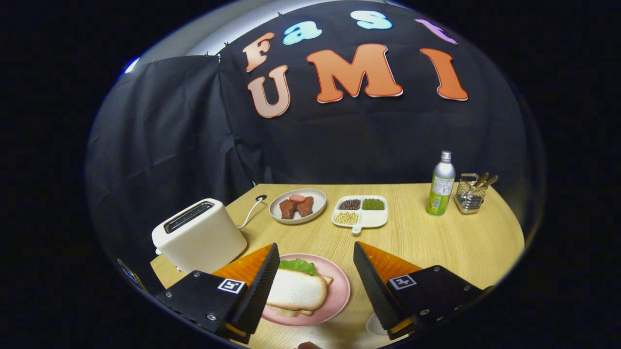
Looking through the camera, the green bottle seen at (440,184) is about 12.1 in away.
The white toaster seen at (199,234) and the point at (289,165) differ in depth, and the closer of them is the white toaster seen at (199,234).
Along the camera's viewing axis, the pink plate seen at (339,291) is 8.7 in out.
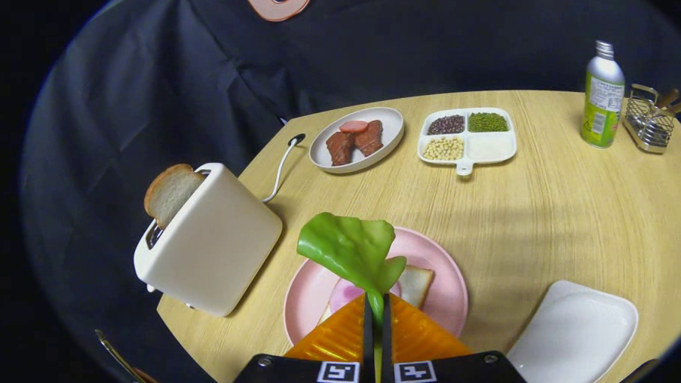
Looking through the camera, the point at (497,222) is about 9.8 in away.
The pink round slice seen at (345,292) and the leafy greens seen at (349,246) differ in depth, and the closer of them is the leafy greens.
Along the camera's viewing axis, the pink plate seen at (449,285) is 8.3 in out.
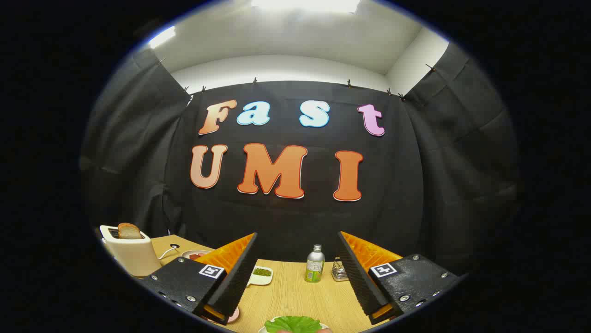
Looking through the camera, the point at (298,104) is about 40.9 in away.
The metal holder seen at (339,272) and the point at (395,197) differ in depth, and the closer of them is the metal holder seen at (339,272).
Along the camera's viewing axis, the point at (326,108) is 40.3 in out.
